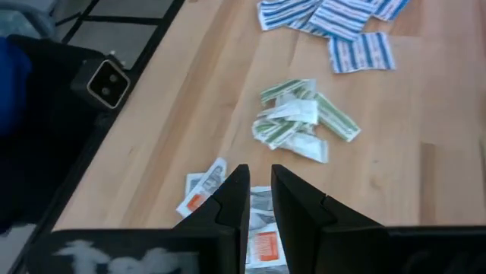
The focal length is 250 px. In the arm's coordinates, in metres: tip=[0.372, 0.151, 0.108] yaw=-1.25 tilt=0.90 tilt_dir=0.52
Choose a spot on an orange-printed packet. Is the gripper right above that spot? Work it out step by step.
Orange-printed packet: pixel (263, 245)
Going straight down, the gripper lands at: (288, 222)
Error right in the image: about -0.020 m
Error up in the image: about -0.018 m
Image right, in the arm's axes = (cos(yaw), sin(yaw)) = (cos(-1.25), sin(-1.25)) = (0.315, -0.949)
Image up, in the arm's axes = (-sin(yaw), cos(yaw)) = (0.949, 0.315)
Move = error right * image right + error up * image up = -0.020 * (0.315, -0.949) + (-0.018) * (0.949, 0.315) = (-0.023, 0.013) m
New position = tip + move = (0.372, 0.151) + (-0.023, 0.013) = (0.349, 0.164) m
Length of the move = sqrt((-0.023)^2 + 0.013^2) = 0.026 m
Lined up (within 0.02 m)? 0.026 >= 0.02, so no
